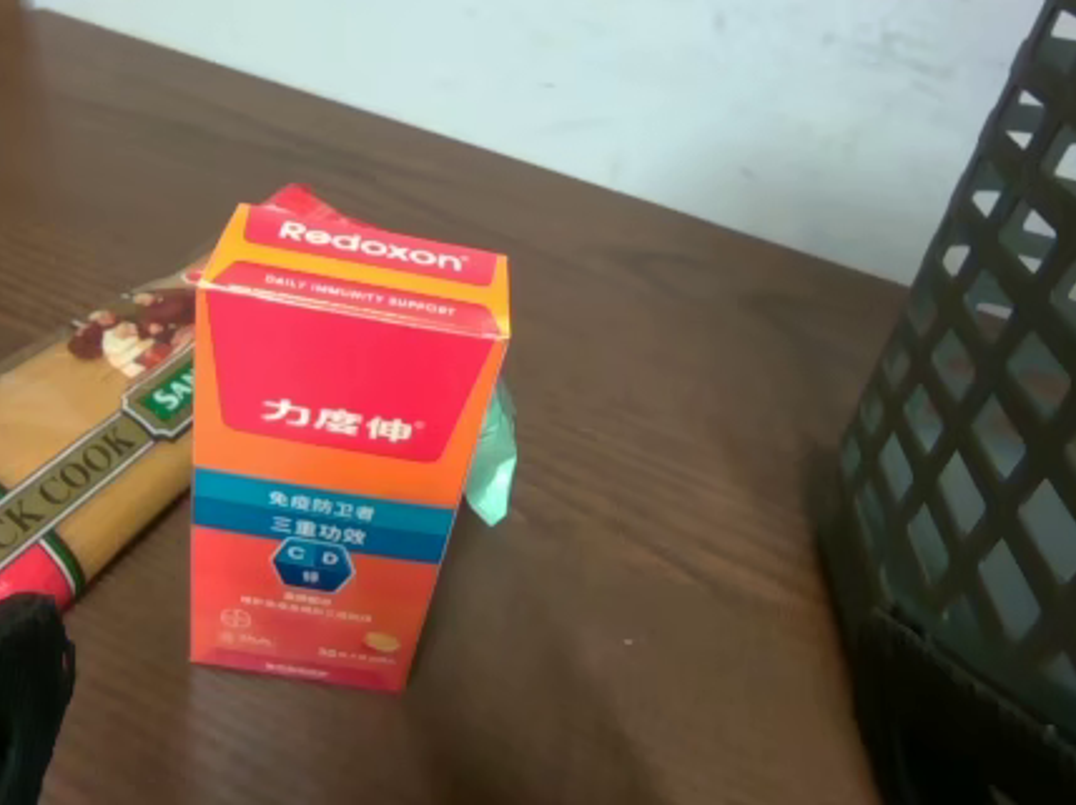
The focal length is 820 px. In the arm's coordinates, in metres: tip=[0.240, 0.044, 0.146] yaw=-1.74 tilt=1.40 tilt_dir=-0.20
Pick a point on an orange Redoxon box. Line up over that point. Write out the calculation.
Orange Redoxon box: at (352, 329)
Going straight down, the gripper lands: below the image
Gap right in the image: about -0.019 m
Gap up in the image: about 0.089 m
Image right, in the arm's axes = (cos(yaw), sin(yaw)) = (cos(-1.74), sin(-1.74)) = (-0.168, -0.986)
Image up, in the arm's axes = (-sin(yaw), cos(yaw)) = (0.986, -0.168)
Move = gap right * image right + gap up * image up = -0.019 * (-0.168, -0.986) + 0.089 * (0.986, -0.168) = (0.091, 0.004) m
Target = tip + move = (0.240, 0.044) + (0.091, 0.004) = (0.331, 0.048) m
Length of the move = sqrt(0.091^2 + 0.004^2) = 0.091 m
Already lined up (within 0.02 m)? 0.091 >= 0.02, so no
